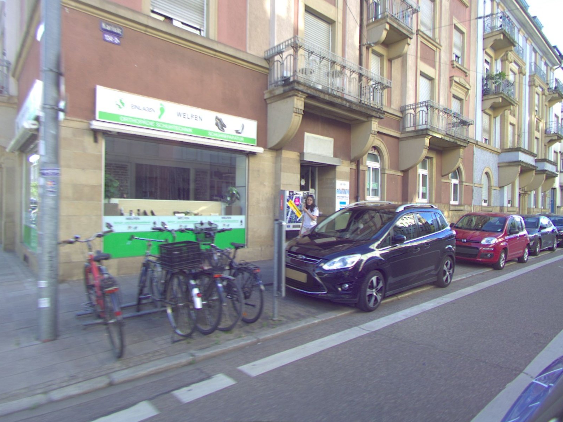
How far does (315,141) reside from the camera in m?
10.2

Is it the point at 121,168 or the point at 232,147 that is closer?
the point at 232,147

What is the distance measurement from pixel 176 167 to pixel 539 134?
2819cm

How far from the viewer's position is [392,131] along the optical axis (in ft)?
44.0

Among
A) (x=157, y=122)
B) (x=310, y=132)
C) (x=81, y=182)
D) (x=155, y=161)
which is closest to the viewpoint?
(x=81, y=182)

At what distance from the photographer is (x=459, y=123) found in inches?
627

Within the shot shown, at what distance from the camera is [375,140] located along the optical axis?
502 inches

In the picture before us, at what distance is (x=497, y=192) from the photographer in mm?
21665

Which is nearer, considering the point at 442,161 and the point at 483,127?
the point at 442,161

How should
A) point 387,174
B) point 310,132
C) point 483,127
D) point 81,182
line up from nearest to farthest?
point 81,182, point 310,132, point 387,174, point 483,127

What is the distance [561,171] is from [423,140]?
21832 millimetres

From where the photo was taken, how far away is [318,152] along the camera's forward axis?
1005cm

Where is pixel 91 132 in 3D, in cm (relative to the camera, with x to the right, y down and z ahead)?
(-353, -140, 630)

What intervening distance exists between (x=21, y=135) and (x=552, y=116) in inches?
1495

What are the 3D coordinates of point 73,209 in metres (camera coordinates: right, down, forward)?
(-3.76, -0.04, 6.10)

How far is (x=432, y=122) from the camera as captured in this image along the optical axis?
524 inches

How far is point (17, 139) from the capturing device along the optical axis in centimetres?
737

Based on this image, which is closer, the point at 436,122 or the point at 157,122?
the point at 157,122

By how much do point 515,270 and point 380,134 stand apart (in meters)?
5.95

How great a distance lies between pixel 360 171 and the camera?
40.0 ft

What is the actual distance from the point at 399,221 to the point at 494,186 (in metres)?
17.7

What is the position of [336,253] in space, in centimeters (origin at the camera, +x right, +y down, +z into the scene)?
(83, 62, 537)

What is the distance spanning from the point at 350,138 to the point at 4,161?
10428 mm
